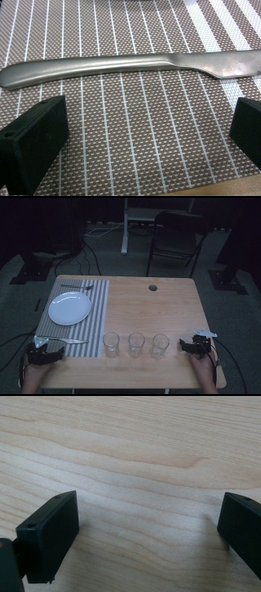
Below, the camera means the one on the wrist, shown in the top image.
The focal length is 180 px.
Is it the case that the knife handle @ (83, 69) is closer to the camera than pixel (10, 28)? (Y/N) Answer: Y
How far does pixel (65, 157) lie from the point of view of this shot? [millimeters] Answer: 94 millimeters, roughly.
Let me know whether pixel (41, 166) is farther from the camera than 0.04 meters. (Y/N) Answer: Y
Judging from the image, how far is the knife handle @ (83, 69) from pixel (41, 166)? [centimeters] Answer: Roughly 6.3 centimeters in a straight line.
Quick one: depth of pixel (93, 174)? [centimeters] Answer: Pixel (93, 174) sits about 9.0 centimeters away.
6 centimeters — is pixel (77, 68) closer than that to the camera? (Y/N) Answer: N
